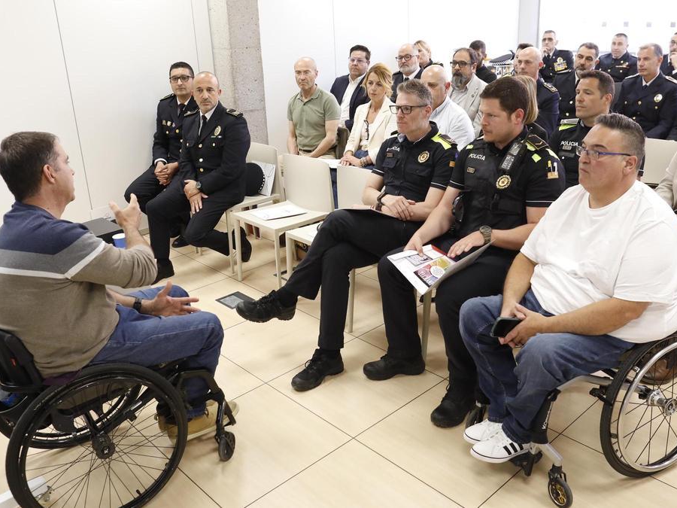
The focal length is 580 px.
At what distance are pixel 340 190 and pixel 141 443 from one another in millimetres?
1868

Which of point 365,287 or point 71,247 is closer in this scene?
point 71,247

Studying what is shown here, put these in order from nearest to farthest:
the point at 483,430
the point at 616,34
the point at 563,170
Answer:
1. the point at 483,430
2. the point at 563,170
3. the point at 616,34

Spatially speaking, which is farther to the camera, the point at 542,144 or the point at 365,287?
the point at 365,287

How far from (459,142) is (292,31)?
7.69 ft

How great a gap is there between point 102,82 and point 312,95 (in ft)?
5.19

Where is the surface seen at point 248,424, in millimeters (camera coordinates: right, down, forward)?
(-380, 725, 2523)

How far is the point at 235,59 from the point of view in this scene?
16.3 feet

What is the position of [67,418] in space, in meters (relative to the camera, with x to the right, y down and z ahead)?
(-0.83, 0.50, 1.86)

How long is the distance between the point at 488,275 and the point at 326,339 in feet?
2.74

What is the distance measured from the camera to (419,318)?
11.1 feet

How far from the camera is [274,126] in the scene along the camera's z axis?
5461mm

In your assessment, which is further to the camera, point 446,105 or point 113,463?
point 446,105

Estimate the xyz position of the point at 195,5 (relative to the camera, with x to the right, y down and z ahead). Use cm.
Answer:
(-116, -201, 483)

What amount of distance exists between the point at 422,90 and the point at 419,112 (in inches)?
4.2

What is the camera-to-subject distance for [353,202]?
358 cm

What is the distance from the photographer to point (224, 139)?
162 inches

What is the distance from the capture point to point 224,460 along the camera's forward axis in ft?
7.53

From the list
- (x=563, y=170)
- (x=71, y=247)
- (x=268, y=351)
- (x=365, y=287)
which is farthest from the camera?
(x=365, y=287)

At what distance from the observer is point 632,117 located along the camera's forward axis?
15.4ft

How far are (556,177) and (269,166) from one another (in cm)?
245

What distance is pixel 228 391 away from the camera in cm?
277

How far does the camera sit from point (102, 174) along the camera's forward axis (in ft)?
15.3
